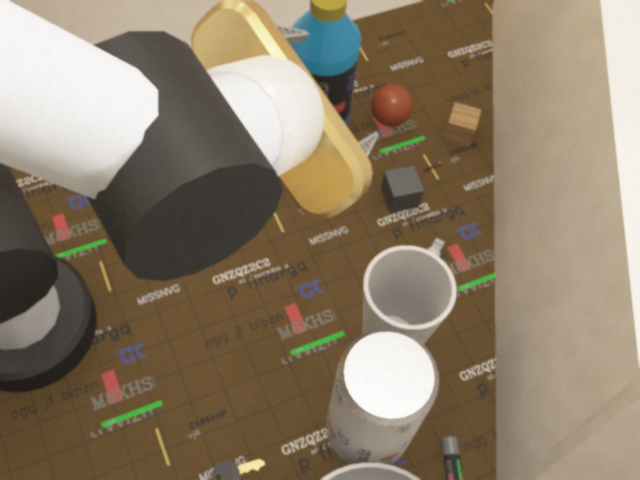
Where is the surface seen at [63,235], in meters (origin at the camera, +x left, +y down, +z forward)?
(0.222, -0.004, 0.678)

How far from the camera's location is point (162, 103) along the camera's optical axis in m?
0.353

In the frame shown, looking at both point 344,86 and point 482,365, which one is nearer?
point 482,365

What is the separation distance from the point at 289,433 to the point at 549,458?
203 mm

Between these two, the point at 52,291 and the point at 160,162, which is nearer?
the point at 160,162

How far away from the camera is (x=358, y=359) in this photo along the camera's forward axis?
0.509m

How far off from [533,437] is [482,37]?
462 mm

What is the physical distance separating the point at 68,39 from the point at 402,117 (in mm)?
443

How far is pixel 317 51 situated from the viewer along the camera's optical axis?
65.3 centimetres

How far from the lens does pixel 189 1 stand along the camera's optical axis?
212.9 cm

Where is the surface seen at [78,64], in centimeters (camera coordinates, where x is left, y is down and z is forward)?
(10.1, -7.3, 32.7)

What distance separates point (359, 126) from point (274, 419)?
29.9 cm

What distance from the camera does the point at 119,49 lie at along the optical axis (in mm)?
367

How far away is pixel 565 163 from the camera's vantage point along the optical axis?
0.520 m

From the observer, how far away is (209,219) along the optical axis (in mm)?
368

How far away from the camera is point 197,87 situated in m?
0.368

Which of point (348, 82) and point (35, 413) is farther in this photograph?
point (348, 82)
